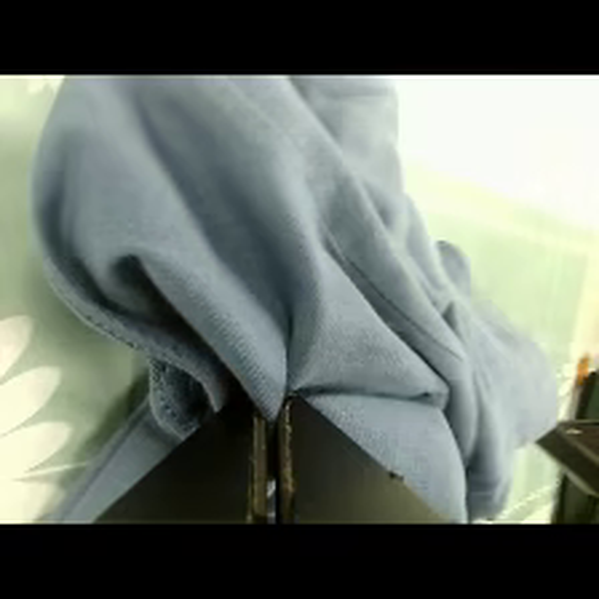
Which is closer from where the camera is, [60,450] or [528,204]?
[60,450]

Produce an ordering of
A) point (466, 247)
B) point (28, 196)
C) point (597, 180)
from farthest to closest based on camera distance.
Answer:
point (597, 180) > point (466, 247) > point (28, 196)

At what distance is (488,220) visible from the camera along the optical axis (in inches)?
16.55

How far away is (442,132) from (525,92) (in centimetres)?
11.6

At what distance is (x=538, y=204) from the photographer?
0.482 m

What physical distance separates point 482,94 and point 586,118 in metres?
0.196

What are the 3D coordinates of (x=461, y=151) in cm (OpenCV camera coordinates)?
(10.8, -9.4, 38.0)

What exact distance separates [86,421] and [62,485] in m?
0.022

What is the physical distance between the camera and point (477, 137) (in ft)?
1.288

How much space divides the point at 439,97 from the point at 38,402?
0.266 m

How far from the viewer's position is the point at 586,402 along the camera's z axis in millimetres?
651

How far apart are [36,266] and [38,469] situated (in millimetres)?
66

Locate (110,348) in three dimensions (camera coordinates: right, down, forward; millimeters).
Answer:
(-58, 13, 221)

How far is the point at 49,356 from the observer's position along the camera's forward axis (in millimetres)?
205

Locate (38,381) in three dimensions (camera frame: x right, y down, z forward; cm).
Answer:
(-7.6, 2.3, 20.3)

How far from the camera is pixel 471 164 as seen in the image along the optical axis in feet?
1.286

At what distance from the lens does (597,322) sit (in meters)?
0.642

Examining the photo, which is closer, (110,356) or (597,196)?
(110,356)

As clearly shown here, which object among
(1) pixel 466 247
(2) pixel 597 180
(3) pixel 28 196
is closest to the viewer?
(3) pixel 28 196

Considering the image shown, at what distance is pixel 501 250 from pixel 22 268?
0.341 m

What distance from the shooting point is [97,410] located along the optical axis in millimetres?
221

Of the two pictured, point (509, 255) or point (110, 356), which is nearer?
point (110, 356)

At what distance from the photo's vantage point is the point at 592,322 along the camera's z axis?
2.067 ft
